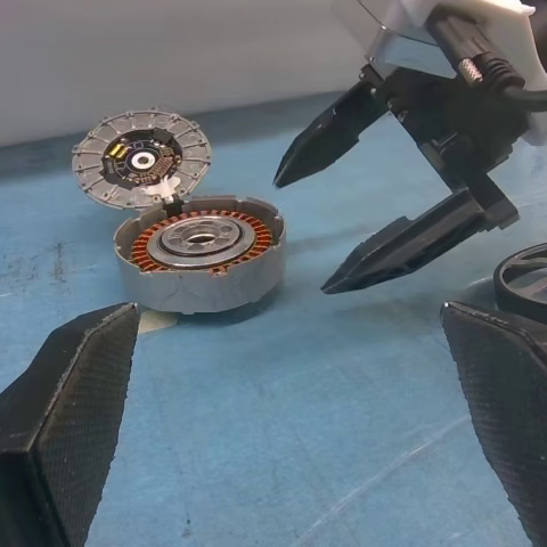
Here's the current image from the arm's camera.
[request] Exceeds 200 mm in width: the lid at (144, 158)? True or false?
[reply] False
